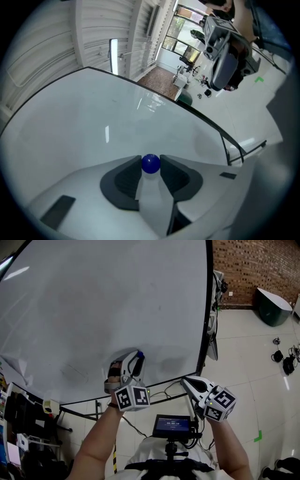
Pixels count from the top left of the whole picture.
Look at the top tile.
Which of these is closer to the viewer: the whiteboard at pixel [94, 126] or the surface at [148, 99]? Return JSON.
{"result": "whiteboard at pixel [94, 126]"}
Is the surface at [176, 106] nearer the camera than the small round blue magnet at pixel [150, 164], or is it the reverse? Return JSON.
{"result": "small round blue magnet at pixel [150, 164]"}
Camera distance of the surface at [200, 99] (centimeters)? No need to be exact. Return JSON.
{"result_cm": 244}
What's farther from the viewpoint: the surface at [103, 100] or the surface at [128, 73]? Return JSON.
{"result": "surface at [128, 73]"}
From where this photo was taken, how far away is the surface at [98, 89] (centimeters)? No need to be exact. Return JSON.
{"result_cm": 23}
What's the depth to the surface at [173, 81] (centimeters)? No need to be exact. Return JSON.
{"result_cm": 476}
